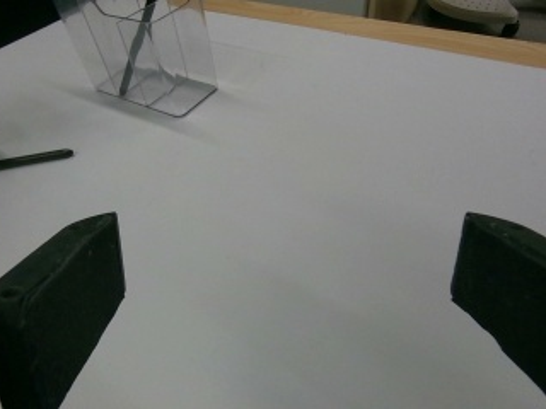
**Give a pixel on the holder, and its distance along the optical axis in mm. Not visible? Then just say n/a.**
(151, 51), 287 mm

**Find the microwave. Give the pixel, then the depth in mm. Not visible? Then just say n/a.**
n/a

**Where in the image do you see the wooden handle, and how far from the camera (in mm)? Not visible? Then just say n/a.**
n/a

